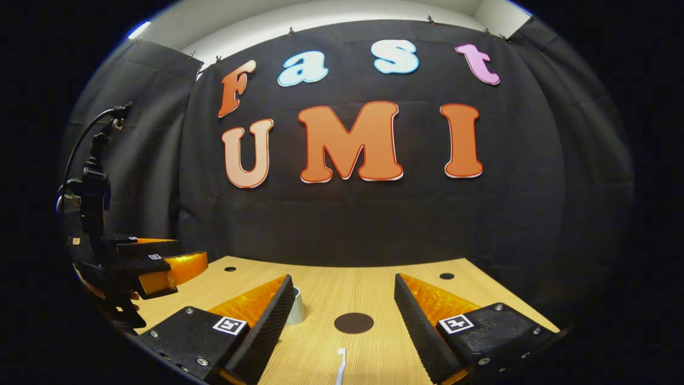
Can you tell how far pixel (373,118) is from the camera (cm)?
About 62.6 cm
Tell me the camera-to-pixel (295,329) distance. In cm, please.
About 33.5 cm
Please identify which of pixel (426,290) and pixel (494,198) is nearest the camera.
Pixel (426,290)
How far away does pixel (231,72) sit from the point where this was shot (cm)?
About 73.0 cm
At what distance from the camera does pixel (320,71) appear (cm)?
About 65.3 cm
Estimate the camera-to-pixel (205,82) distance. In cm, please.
About 68.8 cm
